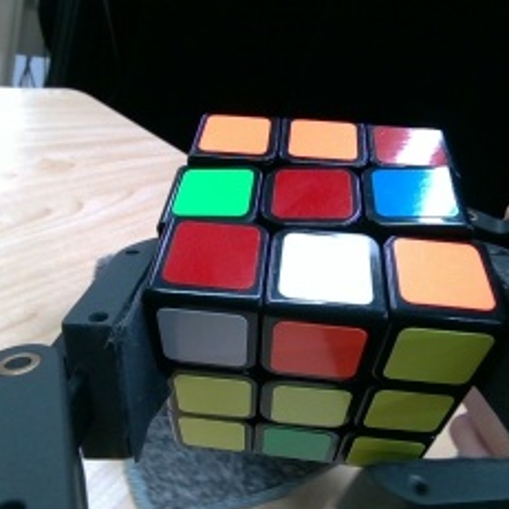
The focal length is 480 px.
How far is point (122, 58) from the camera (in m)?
1.40
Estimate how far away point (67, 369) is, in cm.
7.6
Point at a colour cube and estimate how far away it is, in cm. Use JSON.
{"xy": [322, 302], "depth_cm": 8.0}
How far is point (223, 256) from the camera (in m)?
0.09
